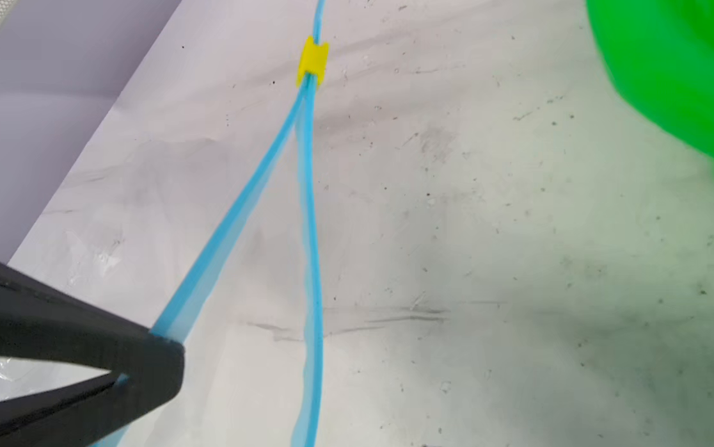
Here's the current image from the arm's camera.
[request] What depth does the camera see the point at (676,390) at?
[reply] roughly 5.9 inches
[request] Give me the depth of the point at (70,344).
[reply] roughly 4.0 inches
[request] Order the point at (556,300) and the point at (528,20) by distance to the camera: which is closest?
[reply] the point at (556,300)
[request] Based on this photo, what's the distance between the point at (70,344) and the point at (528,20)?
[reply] roughly 9.9 inches
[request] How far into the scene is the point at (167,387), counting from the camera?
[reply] roughly 4.8 inches
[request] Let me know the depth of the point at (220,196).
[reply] roughly 12.1 inches
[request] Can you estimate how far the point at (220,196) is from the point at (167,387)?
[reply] roughly 7.8 inches
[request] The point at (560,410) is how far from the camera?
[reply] roughly 6.4 inches
